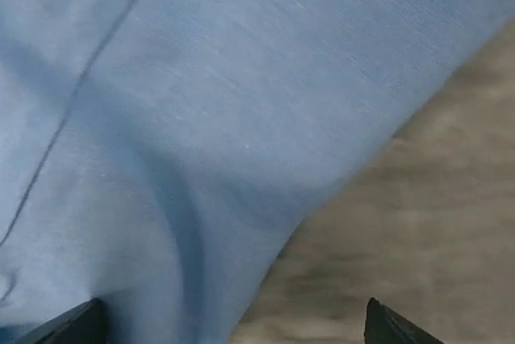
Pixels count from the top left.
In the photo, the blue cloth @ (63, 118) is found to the left of the gripper.
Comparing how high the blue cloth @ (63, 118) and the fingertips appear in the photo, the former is higher.
